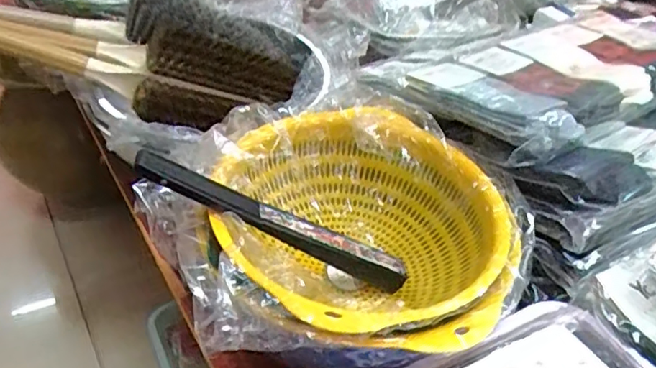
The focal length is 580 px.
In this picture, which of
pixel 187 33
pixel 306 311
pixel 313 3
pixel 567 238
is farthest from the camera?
pixel 313 3

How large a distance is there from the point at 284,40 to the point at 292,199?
0.954 feet

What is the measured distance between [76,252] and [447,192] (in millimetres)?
1018

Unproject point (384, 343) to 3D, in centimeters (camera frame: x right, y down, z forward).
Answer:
(4.0, 11.2, 40.4)

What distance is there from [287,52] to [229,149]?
1.062 ft

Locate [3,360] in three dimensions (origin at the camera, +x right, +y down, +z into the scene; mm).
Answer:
(-715, 390, 1275)

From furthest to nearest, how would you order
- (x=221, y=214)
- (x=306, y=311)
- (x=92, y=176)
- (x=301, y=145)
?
(x=92, y=176) > (x=301, y=145) > (x=221, y=214) > (x=306, y=311)

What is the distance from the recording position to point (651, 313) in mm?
483

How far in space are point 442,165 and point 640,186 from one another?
0.574 feet

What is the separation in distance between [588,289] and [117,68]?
0.56 m

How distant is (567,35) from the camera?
736mm

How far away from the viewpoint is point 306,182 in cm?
59.6

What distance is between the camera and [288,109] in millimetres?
589

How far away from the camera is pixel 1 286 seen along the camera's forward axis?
1277 mm

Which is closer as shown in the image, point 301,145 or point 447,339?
point 447,339

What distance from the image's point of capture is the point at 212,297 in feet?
1.35

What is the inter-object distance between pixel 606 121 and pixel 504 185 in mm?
141

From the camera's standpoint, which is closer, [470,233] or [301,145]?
[470,233]

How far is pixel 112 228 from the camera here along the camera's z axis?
4.156 ft

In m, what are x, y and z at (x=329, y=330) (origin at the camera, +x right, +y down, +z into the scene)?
(0.001, 0.100, 0.394)

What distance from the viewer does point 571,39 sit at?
0.73 metres

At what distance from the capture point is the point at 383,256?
21.32 inches

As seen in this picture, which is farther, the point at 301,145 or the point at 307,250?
the point at 301,145
